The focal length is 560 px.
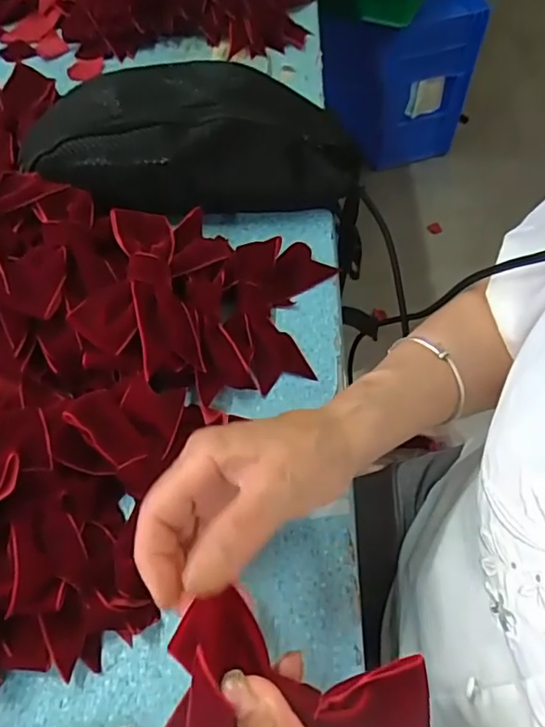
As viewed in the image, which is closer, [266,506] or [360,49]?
[266,506]

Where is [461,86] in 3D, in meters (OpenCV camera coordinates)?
(0.451, -0.663, 1.346)

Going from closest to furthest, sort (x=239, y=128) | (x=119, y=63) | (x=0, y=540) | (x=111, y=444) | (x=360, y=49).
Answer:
(x=0, y=540)
(x=111, y=444)
(x=239, y=128)
(x=119, y=63)
(x=360, y=49)

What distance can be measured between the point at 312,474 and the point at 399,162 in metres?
1.435

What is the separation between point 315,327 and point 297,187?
0.410ft

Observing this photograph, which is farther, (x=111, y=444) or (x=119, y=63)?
(x=119, y=63)

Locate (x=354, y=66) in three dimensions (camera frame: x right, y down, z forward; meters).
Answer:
(0.179, -0.644, 1.223)

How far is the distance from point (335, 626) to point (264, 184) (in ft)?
1.079

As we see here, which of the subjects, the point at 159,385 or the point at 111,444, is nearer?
the point at 111,444

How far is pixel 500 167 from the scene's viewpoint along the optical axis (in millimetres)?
1540

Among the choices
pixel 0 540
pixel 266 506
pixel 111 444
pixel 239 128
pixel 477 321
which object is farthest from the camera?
pixel 239 128

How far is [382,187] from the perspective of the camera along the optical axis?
1.500 meters

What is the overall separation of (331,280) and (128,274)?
0.162 metres

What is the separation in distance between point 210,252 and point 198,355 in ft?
0.300

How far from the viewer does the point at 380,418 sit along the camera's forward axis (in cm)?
30.1

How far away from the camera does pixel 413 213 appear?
1457 millimetres

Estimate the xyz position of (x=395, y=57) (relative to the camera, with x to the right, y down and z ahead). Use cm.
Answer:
(26.7, -66.7, 122.5)

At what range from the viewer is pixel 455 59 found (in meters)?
1.283

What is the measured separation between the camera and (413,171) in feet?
4.980

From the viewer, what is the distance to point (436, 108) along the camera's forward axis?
1.411m

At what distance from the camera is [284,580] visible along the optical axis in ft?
1.084

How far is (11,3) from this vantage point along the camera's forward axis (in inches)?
26.01
